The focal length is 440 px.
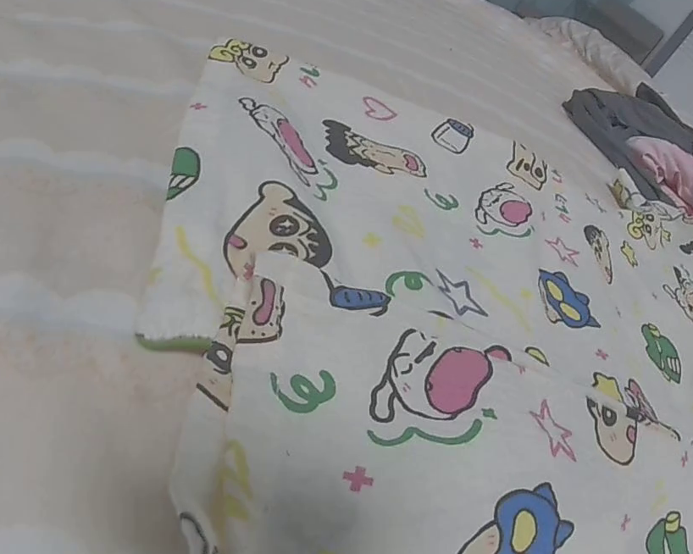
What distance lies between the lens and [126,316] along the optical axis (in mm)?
124

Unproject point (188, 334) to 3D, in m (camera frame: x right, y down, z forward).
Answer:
(-0.047, 0.016, 0.126)

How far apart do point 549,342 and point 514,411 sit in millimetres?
76

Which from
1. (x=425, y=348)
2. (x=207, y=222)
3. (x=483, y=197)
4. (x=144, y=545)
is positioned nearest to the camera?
(x=144, y=545)

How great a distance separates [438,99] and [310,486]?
0.349 meters

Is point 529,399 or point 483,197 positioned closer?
point 529,399

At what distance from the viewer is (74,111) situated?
0.608 ft

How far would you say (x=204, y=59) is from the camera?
262 mm

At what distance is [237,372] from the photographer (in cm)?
11.1

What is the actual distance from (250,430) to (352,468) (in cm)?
2.8

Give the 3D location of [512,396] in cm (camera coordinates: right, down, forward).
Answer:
(5.6, 3.6, 14.4)

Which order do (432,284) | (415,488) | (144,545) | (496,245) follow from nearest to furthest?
(144,545) < (415,488) < (432,284) < (496,245)

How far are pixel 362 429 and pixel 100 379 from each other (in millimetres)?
74

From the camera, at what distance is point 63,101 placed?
0.187 m

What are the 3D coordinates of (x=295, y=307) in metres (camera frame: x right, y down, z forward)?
(-0.015, 0.009, 0.133)

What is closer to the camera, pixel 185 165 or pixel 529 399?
pixel 529 399

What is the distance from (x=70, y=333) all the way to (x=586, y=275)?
27.6cm

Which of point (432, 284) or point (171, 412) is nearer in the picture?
point (171, 412)

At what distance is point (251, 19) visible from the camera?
341 millimetres

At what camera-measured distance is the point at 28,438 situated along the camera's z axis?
0.282 ft

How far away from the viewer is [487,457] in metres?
0.122

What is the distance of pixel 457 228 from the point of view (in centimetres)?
23.0

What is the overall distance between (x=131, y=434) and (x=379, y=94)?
0.256 m
